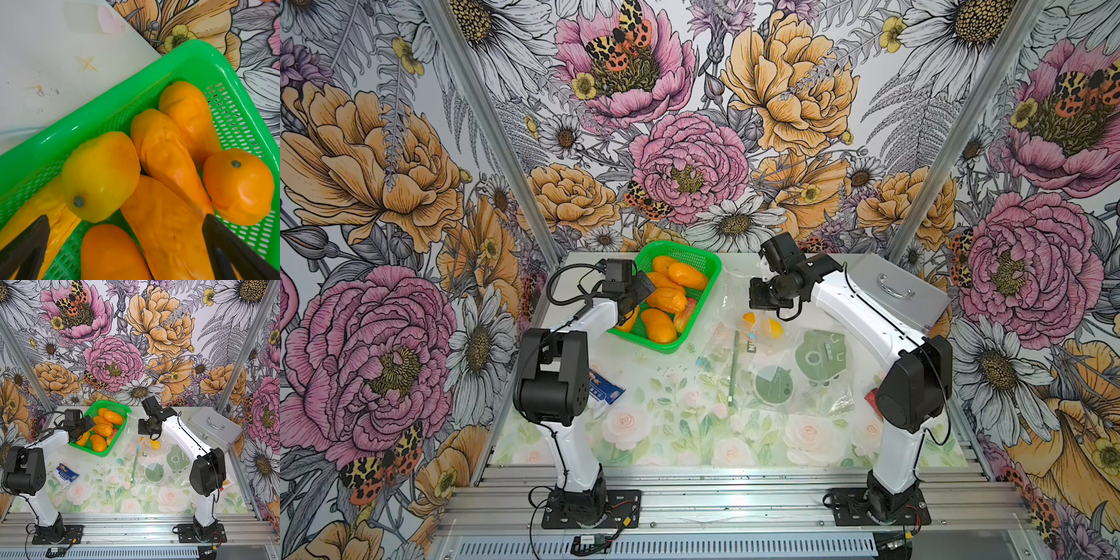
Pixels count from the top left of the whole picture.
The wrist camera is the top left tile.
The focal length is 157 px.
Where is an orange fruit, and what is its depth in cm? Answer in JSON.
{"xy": [163, 232], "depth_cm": 13.0}
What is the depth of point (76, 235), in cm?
16.8
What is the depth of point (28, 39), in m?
0.19
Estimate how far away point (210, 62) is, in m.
0.21
